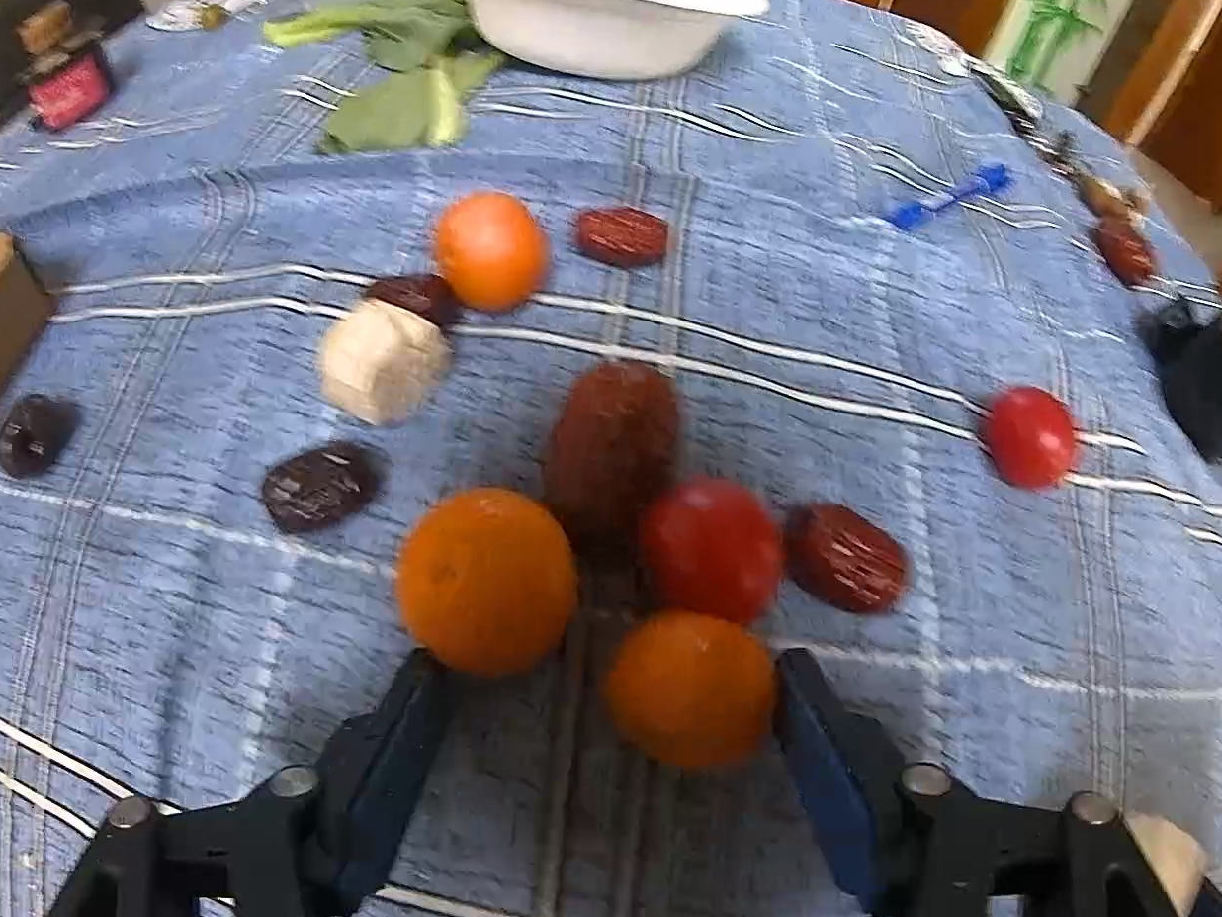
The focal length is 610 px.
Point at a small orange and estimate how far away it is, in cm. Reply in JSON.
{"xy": [690, 688], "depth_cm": 10.0}
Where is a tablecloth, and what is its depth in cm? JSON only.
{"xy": [953, 714], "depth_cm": 12.7}
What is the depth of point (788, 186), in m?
0.197
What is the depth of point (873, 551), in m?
0.127
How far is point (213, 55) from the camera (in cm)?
24.2
